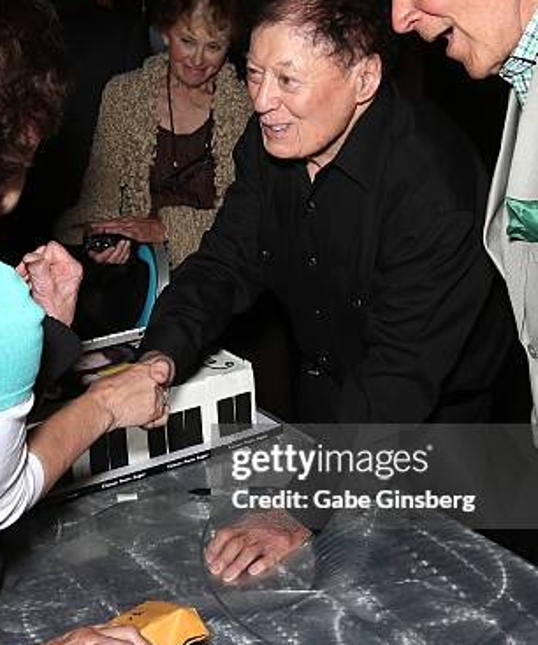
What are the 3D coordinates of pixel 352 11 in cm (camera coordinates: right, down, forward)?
(17, -65, 206)

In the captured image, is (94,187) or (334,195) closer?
(334,195)

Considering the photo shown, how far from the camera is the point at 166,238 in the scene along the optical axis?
3360 millimetres

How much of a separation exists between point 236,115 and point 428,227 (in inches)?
57.6

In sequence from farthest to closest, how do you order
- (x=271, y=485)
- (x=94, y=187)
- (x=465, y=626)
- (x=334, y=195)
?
1. (x=94, y=187)
2. (x=334, y=195)
3. (x=271, y=485)
4. (x=465, y=626)

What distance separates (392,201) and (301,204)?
9.9 inches

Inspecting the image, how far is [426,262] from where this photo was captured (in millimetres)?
2055

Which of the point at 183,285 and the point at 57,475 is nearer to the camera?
the point at 57,475

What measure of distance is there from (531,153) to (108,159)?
2120 mm

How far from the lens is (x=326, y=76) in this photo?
205 centimetres

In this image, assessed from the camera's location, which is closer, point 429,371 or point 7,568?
point 7,568

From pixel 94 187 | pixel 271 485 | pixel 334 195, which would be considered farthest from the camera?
pixel 94 187

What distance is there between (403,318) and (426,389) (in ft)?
0.49

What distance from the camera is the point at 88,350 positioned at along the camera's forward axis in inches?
80.7

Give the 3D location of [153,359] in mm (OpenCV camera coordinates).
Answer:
(-217, 69, 1848)

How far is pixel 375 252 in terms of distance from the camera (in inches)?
84.6

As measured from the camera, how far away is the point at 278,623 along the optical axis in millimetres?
1449

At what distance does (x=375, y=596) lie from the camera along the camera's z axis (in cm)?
150

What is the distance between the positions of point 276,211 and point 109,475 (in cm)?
86

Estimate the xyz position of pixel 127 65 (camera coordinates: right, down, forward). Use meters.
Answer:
(-0.55, -1.00, 3.81)

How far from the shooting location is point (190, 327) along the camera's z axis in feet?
6.72

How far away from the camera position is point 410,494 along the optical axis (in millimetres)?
1780

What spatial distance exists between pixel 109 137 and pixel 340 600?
234cm
